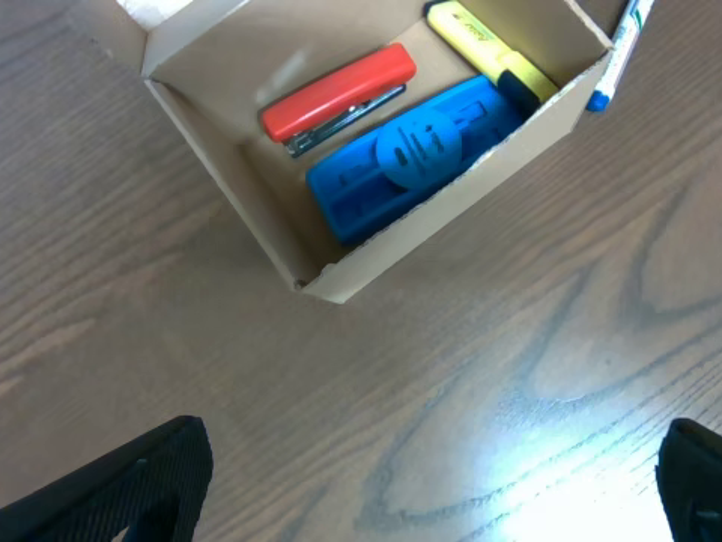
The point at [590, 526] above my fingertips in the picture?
No.
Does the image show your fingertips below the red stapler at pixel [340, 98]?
Yes.
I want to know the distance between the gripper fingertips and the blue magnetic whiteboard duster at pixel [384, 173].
The separation between the fingertips and the blue magnetic whiteboard duster at pixel [384, 173] measures 229 millimeters.
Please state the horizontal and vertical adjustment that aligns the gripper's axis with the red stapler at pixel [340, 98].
To line the gripper up with the red stapler at pixel [340, 98] in its own frame, it should move 55 millimeters left and 36 millimeters up.
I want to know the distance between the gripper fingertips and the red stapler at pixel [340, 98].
The separation between the fingertips and the red stapler at pixel [340, 98] measures 257 millimeters.
